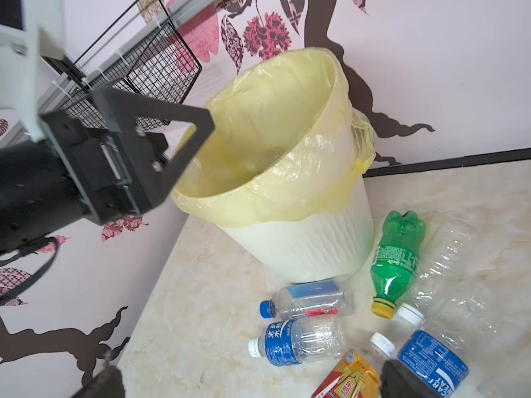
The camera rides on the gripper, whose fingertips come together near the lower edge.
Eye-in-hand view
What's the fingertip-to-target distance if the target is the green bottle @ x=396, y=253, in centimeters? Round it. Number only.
38
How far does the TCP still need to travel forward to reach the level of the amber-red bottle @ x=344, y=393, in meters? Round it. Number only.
0.15
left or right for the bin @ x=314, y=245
right
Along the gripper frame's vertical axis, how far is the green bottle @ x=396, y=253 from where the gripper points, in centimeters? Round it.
down by 13
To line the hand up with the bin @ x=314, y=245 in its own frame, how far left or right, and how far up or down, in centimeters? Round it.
right by 9 and down by 11
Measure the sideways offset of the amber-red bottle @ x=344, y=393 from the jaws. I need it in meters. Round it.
right by 0.12
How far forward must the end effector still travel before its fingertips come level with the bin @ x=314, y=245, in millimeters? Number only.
267
